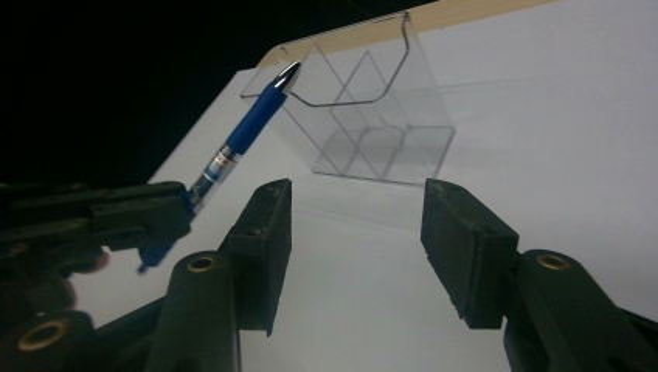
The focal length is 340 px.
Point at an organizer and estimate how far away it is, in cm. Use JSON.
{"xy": [362, 121], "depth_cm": 21.1}
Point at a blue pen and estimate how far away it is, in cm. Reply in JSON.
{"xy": [272, 96], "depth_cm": 16.0}
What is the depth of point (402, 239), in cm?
22.9
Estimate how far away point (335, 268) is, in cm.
24.4
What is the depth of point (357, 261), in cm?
23.8
